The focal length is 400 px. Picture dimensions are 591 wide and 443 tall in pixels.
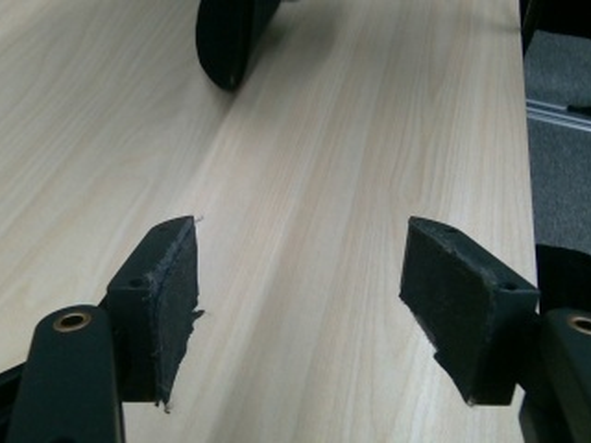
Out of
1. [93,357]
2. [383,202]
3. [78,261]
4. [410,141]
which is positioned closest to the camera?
[93,357]

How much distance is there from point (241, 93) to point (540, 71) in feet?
5.30

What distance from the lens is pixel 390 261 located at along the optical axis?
0.23 meters

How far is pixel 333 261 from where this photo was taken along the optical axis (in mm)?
223

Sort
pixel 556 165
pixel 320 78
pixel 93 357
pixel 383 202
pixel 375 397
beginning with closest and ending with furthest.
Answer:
pixel 93 357 → pixel 375 397 → pixel 383 202 → pixel 320 78 → pixel 556 165

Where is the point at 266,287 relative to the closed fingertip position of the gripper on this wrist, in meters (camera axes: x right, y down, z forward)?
(-0.017, 0.027, 0.097)

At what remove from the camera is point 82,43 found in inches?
12.39

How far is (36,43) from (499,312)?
0.38 metres

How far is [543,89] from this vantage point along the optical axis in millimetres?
1471

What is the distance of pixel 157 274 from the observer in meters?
0.07

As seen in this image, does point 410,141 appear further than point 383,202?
Yes

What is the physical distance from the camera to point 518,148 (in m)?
0.28

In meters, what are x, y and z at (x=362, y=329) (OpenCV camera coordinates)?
(0.033, 0.054, 0.203)

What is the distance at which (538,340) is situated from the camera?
0.07 meters

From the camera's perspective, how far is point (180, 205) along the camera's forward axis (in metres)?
0.23

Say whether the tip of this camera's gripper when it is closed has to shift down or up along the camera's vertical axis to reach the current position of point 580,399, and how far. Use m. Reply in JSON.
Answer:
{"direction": "down", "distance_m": 0.017}

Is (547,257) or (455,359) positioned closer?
(455,359)

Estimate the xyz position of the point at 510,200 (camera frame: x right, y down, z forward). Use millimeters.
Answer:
(132, -13, 257)

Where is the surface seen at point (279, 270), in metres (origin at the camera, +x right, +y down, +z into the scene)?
(-0.009, 0.026, 0.217)

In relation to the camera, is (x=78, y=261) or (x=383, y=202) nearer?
(x=78, y=261)

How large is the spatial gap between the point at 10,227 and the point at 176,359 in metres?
0.20

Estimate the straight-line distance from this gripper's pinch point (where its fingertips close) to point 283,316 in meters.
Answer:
0.10

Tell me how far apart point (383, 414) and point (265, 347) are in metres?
0.06

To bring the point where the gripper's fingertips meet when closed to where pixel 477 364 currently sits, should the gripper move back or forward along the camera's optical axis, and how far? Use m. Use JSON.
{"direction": "back", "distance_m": 0.037}

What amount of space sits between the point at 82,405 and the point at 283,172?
0.21 meters

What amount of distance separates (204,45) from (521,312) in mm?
259

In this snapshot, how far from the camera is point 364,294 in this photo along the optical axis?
21.4cm
